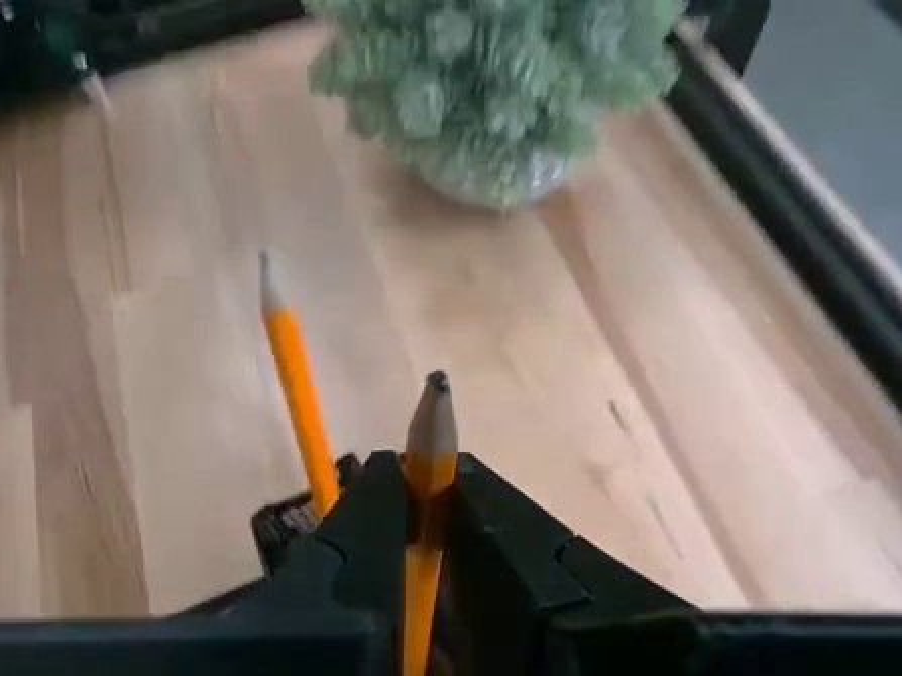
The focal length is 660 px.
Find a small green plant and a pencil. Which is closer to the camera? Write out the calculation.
Small green plant: at (479, 81), depth ≈ 25.3 cm
Pencil: at (317, 463), depth ≈ 16.9 cm
Compare the depths: 16.9 < 25.3
Closer: pencil
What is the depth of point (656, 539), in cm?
25.7
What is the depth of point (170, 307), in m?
0.33
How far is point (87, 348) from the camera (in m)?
0.32
